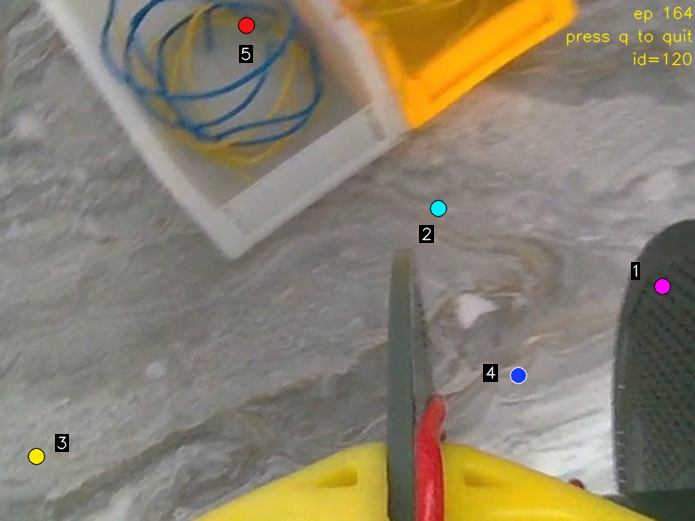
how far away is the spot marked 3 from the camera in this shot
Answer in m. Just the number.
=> 0.389
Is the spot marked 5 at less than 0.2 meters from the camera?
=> no
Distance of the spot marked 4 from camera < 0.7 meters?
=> yes
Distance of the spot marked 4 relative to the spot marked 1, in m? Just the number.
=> 0.222
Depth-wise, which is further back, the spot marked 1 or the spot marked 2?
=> spot marked 2
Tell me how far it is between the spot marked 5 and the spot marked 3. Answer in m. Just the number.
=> 0.274
